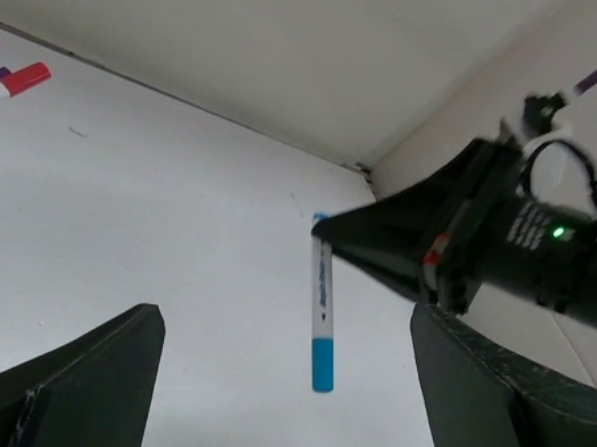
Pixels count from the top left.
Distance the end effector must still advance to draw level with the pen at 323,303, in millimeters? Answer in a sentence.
The pen at 323,303 lies ahead of the gripper tips, along the gripper axis, by 99 mm.
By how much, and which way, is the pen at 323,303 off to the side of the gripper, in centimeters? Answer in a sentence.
The lateral move that lines the hand up with the pen at 323,303 is 1.7 cm to the right.
